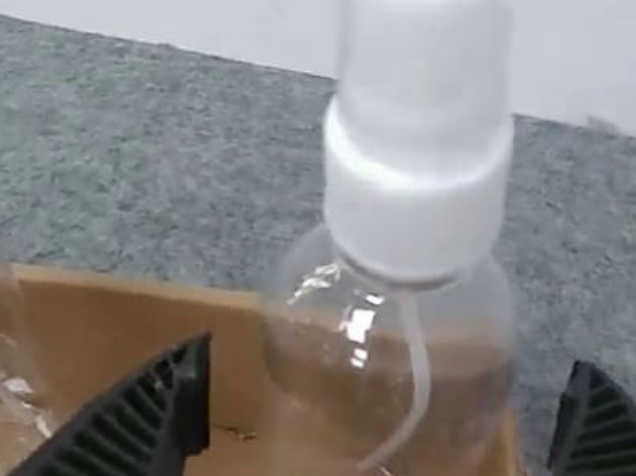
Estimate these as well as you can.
So how far away from us is the spot at (622, 290) in this picture? Give it in mm. -> 241
Does the spot at (210, 296) fall at a range of less than 400 mm from the camera? -> yes
Does the gap between the lens and the spot at (577, 470) exceed 200 mm? -> no
Looking at this photo, what's the depth of the spot at (532, 364)? Give it in mm. -> 219
Give the depth of the spot at (293, 86) relative to the camera. Give it in mm. -> 317
Do you think the spot at (20, 60) or the spot at (512, 250) is closer to the camera? -> spot at (512, 250)
How far are the spot at (293, 86) and the spot at (532, 364) from each other? Give it in mm. -> 161
